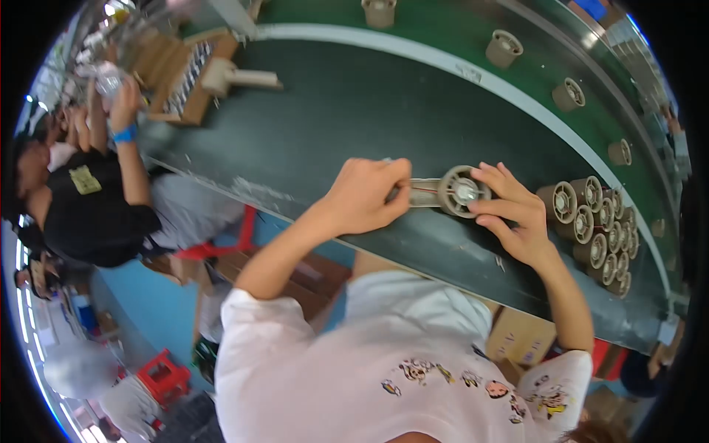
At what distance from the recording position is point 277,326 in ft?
0.850

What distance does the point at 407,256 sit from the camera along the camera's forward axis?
11.48 inches

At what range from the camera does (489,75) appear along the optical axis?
25.5cm

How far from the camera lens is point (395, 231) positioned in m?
0.292

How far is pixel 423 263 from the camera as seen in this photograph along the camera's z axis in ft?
0.948

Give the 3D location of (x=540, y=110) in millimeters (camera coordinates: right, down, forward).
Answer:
(335, -212, 251)

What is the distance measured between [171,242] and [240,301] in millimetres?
470

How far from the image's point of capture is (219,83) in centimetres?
27.4

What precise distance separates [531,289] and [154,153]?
2.547 ft

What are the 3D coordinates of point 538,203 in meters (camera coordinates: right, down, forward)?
(0.193, -0.028, 0.172)

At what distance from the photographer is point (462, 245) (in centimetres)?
27.8

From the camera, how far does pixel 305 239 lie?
255 millimetres

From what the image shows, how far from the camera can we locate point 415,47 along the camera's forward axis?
0.266 m

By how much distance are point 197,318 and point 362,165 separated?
652 millimetres

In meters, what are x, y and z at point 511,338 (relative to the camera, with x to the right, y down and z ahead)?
(0.543, 0.367, 0.561)

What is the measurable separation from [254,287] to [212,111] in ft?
1.062
